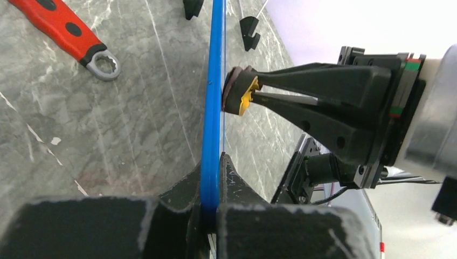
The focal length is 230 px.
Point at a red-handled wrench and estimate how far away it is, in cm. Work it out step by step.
Location: (64, 32)
Edges: (56, 45), (80, 19)
Apparent span = √((80 - 56)² + (45 - 19)²) = 35 px
Actual span ≈ 3.5 cm
Depth = focal length × actual span / apparent span = 230 × 3.5 / 35 = 23.0 cm
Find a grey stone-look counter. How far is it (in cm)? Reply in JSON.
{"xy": [108, 118], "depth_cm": 23.6}
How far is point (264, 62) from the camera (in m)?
0.526
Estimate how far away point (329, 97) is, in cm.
14.5
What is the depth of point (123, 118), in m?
0.248
